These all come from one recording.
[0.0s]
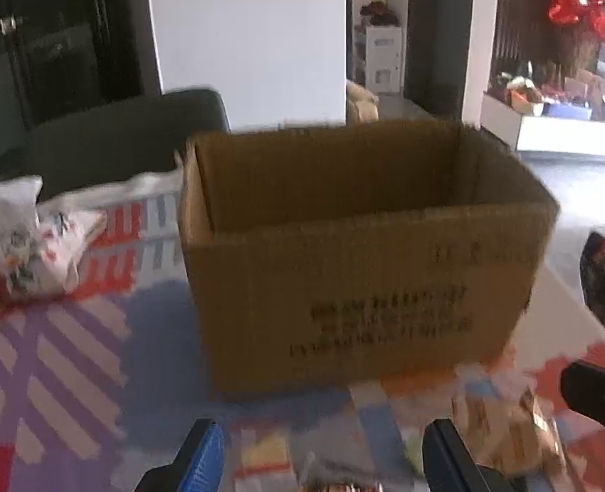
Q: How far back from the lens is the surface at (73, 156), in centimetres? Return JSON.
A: {"result_cm": 65.2}
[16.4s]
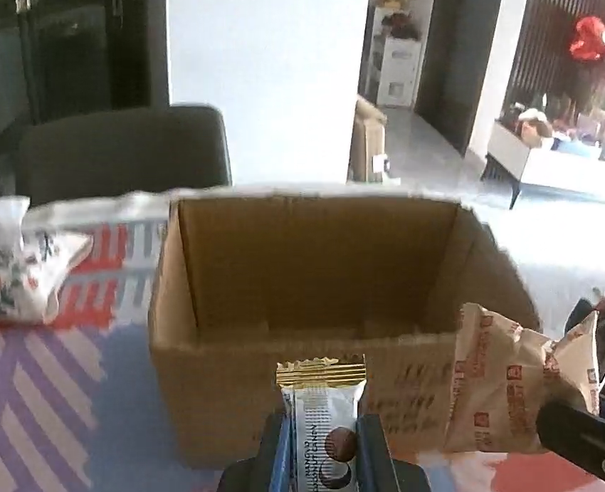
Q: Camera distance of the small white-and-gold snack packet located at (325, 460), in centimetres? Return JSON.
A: {"result_cm": 10.8}
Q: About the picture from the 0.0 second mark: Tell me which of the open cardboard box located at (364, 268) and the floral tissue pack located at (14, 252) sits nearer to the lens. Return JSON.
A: {"result": "open cardboard box"}
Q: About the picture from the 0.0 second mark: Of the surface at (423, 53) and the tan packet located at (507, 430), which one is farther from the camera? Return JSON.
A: {"result": "surface at (423, 53)"}
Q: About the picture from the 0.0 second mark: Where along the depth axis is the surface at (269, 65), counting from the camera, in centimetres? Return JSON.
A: {"result_cm": 131.4}
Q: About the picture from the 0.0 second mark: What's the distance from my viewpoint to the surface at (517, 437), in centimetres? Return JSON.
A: {"result_cm": 23.4}
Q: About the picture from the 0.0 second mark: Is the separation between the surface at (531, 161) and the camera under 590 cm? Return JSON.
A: {"result": true}
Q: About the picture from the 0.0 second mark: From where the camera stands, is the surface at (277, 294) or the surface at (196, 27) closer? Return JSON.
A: {"result": "surface at (277, 294)"}
